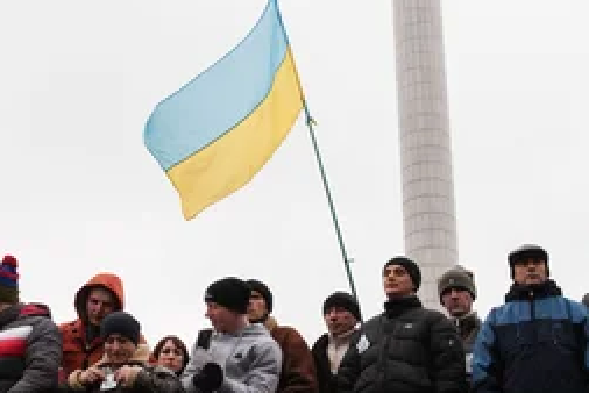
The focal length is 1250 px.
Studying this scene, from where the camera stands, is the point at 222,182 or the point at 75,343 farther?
the point at 222,182

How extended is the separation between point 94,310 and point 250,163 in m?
2.23

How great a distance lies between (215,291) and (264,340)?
404 mm

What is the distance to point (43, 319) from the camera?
7193 millimetres

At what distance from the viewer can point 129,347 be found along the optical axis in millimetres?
6995

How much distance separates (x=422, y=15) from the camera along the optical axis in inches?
958

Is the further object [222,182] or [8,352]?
[222,182]

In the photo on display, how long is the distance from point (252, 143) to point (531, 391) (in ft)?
11.9

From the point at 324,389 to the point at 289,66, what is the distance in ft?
10.7

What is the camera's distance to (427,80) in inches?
944

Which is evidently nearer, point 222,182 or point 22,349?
point 22,349

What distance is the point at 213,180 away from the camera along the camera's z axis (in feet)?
30.0

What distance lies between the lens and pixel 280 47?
9764 millimetres

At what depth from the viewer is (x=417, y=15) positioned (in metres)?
24.4

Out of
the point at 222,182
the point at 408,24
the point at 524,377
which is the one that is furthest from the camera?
the point at 408,24

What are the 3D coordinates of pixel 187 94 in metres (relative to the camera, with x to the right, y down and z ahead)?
(-0.80, -0.77, 9.33)

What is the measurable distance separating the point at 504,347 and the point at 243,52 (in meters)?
3.99

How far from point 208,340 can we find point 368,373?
96cm

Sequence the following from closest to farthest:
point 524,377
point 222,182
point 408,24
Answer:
point 524,377 < point 222,182 < point 408,24

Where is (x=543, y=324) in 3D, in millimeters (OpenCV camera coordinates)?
(1285, 662, 6542)

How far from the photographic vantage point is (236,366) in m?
6.89

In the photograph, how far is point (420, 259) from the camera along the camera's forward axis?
73.5 feet

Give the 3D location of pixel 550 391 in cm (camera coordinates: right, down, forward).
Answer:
(128, 98, 632)
